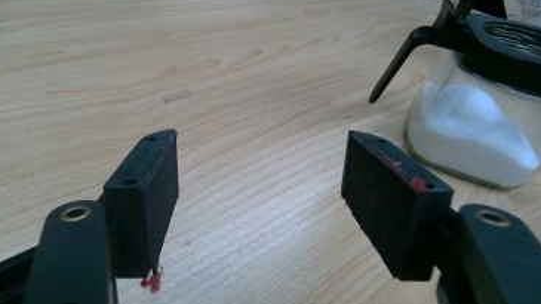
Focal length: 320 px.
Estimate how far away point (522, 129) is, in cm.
17.8
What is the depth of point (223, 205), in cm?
16.8
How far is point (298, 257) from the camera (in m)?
0.150
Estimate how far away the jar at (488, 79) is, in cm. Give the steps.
Real span: about 10.1 cm
Edges: (466, 177), (502, 19)
Apparent span = sqrt((502 - 466)^2 + (177 - 19)^2) = 162 px
Depth = focal length * real span / apparent span = 320 * 10.1 / 162 = 20.0 cm
